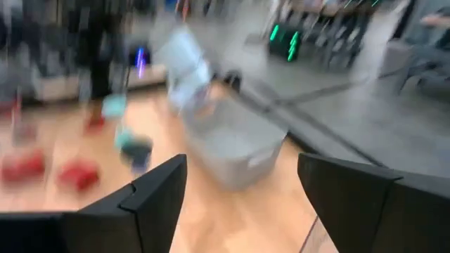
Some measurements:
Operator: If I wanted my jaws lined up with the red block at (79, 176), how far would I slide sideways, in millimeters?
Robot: 258 millimeters left or so.
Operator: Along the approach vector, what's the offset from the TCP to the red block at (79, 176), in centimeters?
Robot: 23.4 centimeters or so.
